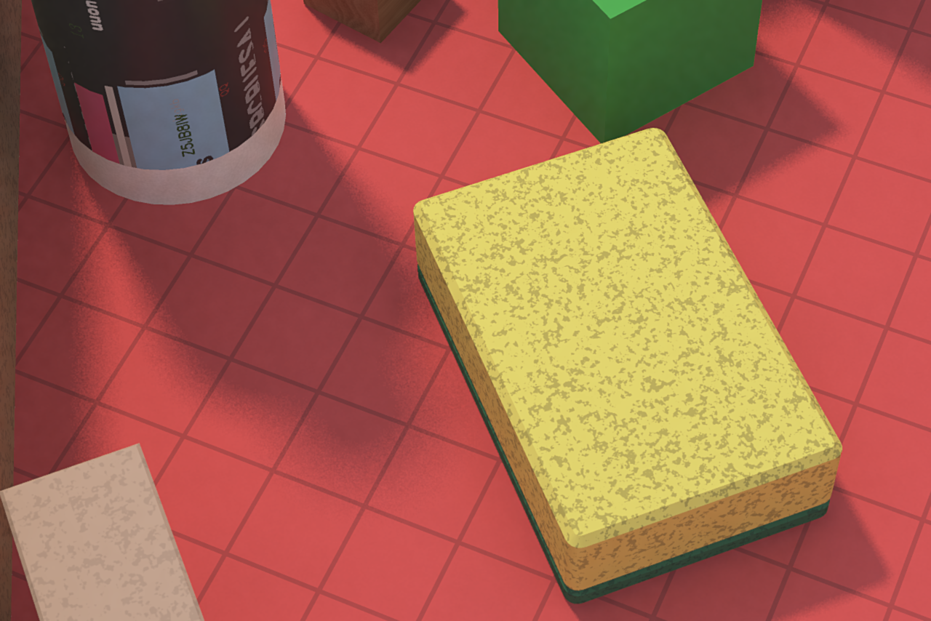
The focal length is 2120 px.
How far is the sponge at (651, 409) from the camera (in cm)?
53.2
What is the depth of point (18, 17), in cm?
59.9
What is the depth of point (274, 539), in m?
0.51
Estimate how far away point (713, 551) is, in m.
0.50
